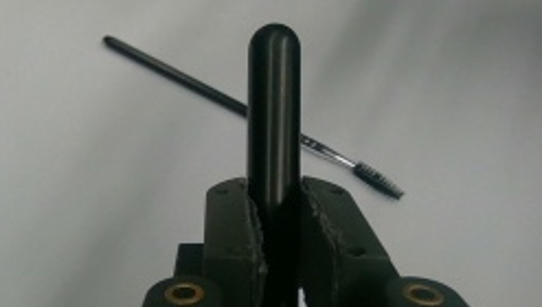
Seen from the camera, the makeup brush at x=273, y=123 lies at a depth of 8.9 centimetres.
The point at x=479, y=253 is at a depth of 22.9 centimetres.
The depth of the point at x=349, y=259 is 7.4 centimetres.
In this image, the depth of the point at x=108, y=273 is roughly 19.3 centimetres.
